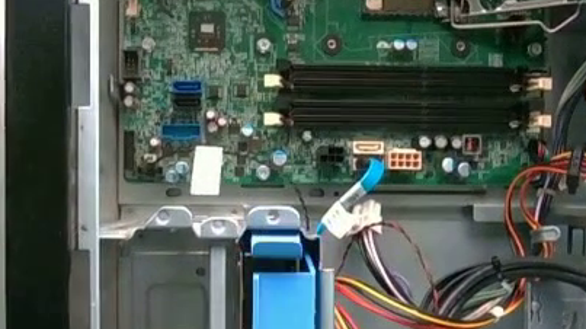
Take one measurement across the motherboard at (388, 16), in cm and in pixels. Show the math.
True span: about 23.5 cm
Endpoints: (122, 14), (543, 18)
Span in pixels = sqrt((543 - 122)^2 + (18 - 14)^2) = 421 px
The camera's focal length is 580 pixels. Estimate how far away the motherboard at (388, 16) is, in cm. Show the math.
Depth = focal length * true span / span in pixels = 580 * 23.5 / 421 = 32.4 cm
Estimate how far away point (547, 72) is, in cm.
31.9
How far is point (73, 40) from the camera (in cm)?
17.5
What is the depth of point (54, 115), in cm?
17.1
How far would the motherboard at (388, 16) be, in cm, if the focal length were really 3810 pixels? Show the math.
Depth = focal length * true span / span in pixels = 3810 * 23.5 / 421 = 212.7 cm
